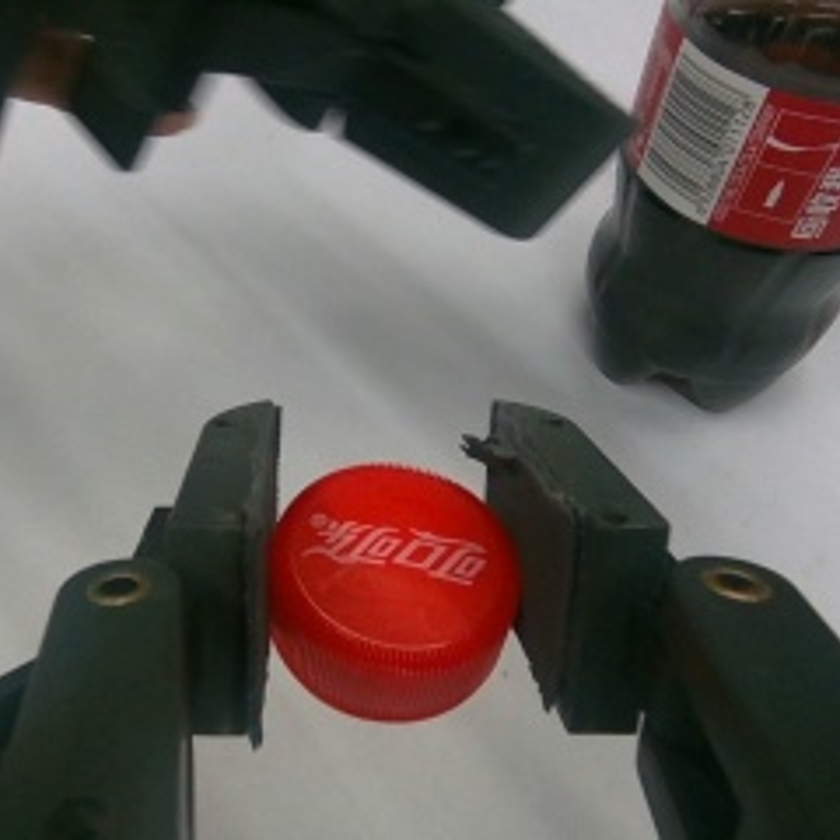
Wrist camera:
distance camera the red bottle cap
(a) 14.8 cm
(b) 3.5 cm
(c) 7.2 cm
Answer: (c) 7.2 cm
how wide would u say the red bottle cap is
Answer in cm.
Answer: 2.5 cm
